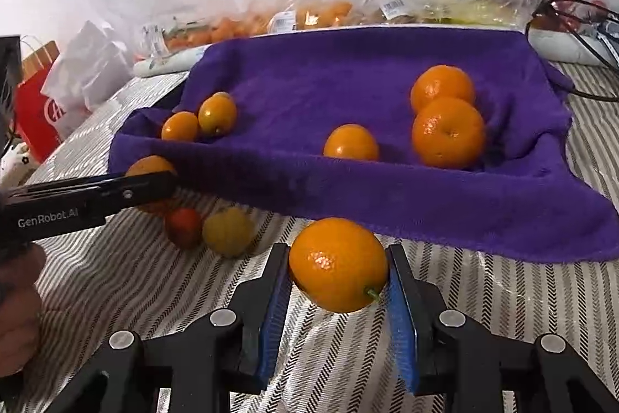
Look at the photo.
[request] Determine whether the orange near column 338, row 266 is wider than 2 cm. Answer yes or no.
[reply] Yes
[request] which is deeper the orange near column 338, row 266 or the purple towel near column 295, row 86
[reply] The purple towel
